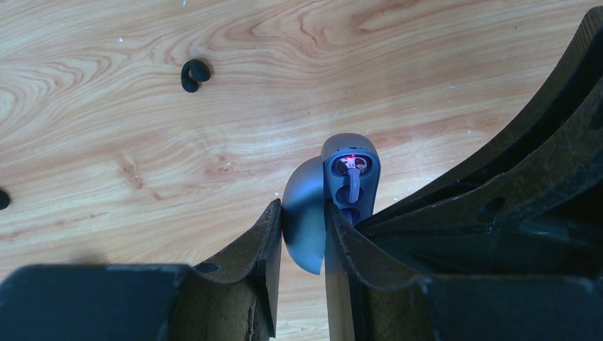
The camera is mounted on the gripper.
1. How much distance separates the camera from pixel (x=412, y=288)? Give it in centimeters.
I'd say 4.0 centimeters.
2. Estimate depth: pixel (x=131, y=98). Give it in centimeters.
I'd say 26.8 centimeters.
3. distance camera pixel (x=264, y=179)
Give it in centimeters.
Roughly 28.1 centimeters.
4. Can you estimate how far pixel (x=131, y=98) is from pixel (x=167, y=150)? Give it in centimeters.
It's about 5.4 centimeters.
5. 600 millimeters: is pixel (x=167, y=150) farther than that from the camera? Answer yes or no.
no
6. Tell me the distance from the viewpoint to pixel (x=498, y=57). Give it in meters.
Around 0.235 meters.
